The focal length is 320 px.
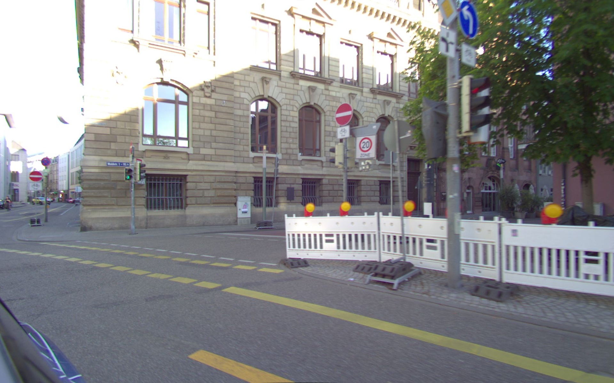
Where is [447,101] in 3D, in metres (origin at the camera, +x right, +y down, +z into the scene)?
(2.30, -1.37, 5.07)

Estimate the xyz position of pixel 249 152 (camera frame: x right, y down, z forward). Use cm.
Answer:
(-311, -220, 1892)

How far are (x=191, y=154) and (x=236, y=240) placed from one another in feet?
25.1

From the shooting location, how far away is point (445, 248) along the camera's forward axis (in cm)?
897

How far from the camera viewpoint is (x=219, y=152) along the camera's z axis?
1787cm

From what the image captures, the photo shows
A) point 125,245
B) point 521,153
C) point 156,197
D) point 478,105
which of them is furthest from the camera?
point 156,197

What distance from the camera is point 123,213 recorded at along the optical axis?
1551 cm

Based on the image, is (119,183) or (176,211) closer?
(119,183)

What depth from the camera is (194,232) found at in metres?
15.1

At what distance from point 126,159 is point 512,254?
16.1 metres

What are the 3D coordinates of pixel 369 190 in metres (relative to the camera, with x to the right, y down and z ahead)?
(4.88, -0.03, 23.10)

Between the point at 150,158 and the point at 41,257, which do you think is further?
the point at 150,158

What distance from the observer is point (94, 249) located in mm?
9267

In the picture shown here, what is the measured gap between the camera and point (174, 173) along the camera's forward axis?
17414 millimetres

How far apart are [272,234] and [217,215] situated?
17.3 feet

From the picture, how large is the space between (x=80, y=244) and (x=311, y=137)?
1710 cm

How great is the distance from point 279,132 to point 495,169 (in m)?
22.7

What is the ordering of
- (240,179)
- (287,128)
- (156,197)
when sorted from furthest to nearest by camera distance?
(287,128) > (240,179) > (156,197)

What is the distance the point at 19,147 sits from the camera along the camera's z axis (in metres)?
75.5

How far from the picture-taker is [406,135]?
5922mm

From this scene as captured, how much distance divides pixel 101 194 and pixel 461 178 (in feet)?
51.7

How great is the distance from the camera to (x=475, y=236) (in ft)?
17.2
